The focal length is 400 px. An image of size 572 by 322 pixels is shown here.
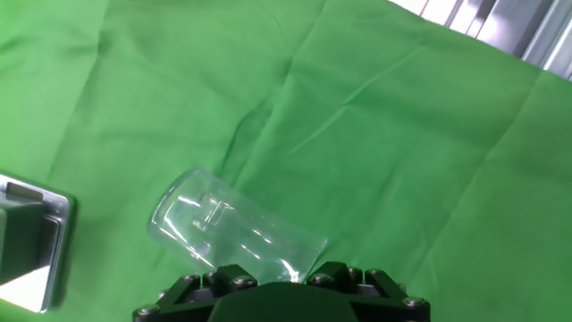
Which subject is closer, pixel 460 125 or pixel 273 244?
pixel 460 125

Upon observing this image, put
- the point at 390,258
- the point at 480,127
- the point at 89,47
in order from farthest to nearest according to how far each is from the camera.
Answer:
1. the point at 89,47
2. the point at 390,258
3. the point at 480,127

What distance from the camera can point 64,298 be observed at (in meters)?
0.42

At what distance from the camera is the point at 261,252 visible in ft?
1.21

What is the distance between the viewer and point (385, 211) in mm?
349

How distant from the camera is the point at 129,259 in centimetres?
40.4

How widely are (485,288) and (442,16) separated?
0.743ft

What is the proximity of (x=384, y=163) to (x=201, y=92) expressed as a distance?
177 millimetres

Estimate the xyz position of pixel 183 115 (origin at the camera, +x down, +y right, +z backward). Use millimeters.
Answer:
(-39, -98, -378)

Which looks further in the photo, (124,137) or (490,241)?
(124,137)

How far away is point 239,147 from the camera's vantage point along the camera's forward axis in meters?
0.37

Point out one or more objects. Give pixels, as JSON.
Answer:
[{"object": "cup", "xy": [227, 230]}]

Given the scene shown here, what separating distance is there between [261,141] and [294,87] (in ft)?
0.19

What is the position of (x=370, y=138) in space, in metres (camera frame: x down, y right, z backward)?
(-0.016, 0.070, -0.347)

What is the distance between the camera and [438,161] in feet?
1.10

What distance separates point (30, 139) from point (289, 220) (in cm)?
27.7

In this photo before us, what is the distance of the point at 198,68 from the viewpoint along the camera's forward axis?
371 mm

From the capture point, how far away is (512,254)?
33.1 centimetres
